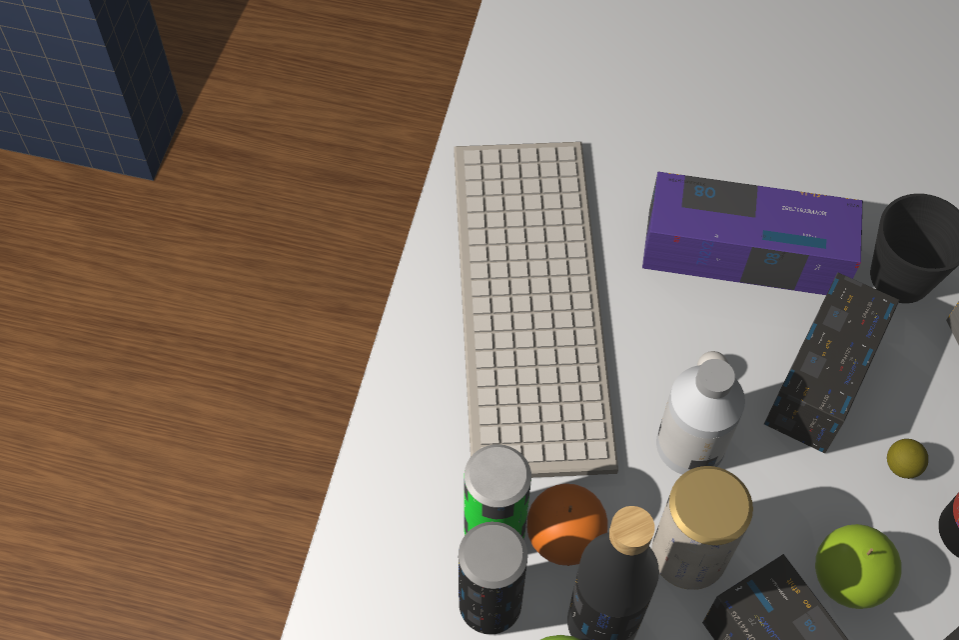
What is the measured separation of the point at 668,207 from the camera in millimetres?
1244

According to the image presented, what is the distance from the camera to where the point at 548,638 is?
3.461ft

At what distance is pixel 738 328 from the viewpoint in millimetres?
1258

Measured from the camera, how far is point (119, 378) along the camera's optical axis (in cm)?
195.9

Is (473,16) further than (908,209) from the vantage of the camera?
Yes

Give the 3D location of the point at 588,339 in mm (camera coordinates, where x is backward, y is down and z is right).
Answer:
(-1231, 18, 101)

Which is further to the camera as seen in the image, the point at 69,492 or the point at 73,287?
the point at 73,287

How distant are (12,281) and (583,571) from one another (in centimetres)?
133.6

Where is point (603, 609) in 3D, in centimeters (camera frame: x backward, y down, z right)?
(-99.6, 21.7, 9.3)

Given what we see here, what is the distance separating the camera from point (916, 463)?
45.60 inches

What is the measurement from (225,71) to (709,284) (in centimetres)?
122.0

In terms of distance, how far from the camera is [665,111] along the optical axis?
4.531ft

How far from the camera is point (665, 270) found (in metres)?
1.28

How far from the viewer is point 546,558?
1.12 meters

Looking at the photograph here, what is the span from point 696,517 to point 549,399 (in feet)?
0.70

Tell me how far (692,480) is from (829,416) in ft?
0.54

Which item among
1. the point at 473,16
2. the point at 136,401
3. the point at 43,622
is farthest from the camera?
the point at 473,16
